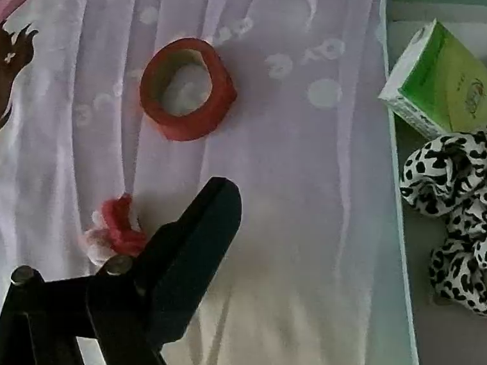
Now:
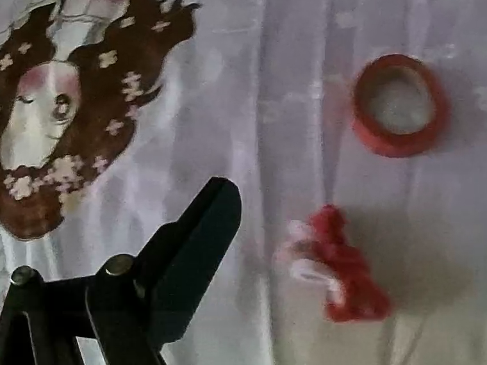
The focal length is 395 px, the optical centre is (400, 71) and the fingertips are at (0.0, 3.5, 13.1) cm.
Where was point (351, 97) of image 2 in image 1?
[140, 88]
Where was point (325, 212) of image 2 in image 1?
[111, 201]
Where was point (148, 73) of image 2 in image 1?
[1, 101]
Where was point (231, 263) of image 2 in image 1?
[60, 260]
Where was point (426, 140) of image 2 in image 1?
[212, 118]
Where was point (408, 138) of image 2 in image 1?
[191, 119]
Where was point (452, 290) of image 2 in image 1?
[248, 270]
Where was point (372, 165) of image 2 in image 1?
[166, 150]
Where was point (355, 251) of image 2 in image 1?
[139, 234]
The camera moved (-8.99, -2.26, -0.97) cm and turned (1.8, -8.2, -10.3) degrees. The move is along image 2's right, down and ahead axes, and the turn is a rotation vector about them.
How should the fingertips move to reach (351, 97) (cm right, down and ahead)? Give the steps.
Same point in image 1: (140, 88)
Lens distortion: too large to triangulate
Depth ≈ 21.0 cm
Right of the camera = (x - centre x) · depth / focal length = (351 - 400) · 21.0 / 395 = -2.6 cm
Down from the camera = (y - centre y) · depth / focal length = (97 - 71) · 21.0 / 395 = 1.4 cm
From the fingertips = (right, down, depth) - fingertips = (-2.6, 1.4, 21.0) - (0.0, 3.5, 13.1) = (-2.6, -2.1, 7.9) cm
Between the fingers? no
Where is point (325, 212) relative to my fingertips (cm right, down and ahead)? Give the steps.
Same point in image 1: (111, 201)
Lens distortion: too large to triangulate
Depth ≈ 16.7 cm
Right of the camera ≈ -3.4 cm
Down from the camera ≈ 6.4 cm
From the fingertips = (right, down, depth) - fingertips = (-3.4, 6.4, 16.7) - (0.0, 3.5, 13.1) = (-3.4, 2.9, 3.6) cm
Between the fingers? no
